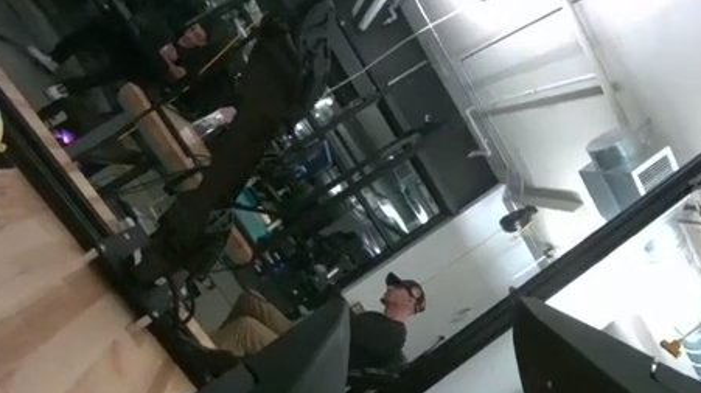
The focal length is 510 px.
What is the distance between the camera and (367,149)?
173.65 inches

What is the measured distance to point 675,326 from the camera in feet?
10.910

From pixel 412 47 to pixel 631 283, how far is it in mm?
2752

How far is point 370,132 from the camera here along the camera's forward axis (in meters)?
4.441

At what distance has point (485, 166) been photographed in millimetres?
4712

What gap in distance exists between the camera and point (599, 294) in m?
3.773

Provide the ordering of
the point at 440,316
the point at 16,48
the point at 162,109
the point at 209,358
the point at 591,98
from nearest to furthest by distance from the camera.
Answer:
the point at 209,358 → the point at 162,109 → the point at 591,98 → the point at 16,48 → the point at 440,316

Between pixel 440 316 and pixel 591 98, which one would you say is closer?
pixel 591 98

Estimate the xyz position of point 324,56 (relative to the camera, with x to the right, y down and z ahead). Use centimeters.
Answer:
(-2.6, -14.2, 52.9)

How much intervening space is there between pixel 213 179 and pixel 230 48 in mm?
3654

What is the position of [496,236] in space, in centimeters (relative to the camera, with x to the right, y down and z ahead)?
(138.6, 38.3, 466.5)

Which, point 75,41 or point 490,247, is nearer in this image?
point 75,41

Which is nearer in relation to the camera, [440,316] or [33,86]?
[33,86]

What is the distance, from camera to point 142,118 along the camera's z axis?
1.870 m

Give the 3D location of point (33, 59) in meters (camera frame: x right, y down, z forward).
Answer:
(-2.212, -0.950, 3.772)

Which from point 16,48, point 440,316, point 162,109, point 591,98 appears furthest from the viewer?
point 440,316

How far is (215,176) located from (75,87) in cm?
381.6

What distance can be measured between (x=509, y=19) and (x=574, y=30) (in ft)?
2.438

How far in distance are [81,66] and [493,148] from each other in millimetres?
3448

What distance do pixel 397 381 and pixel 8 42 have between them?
12.483 ft

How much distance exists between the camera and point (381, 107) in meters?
4.542

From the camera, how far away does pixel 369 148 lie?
173.93 inches

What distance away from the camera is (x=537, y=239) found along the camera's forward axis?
4681mm
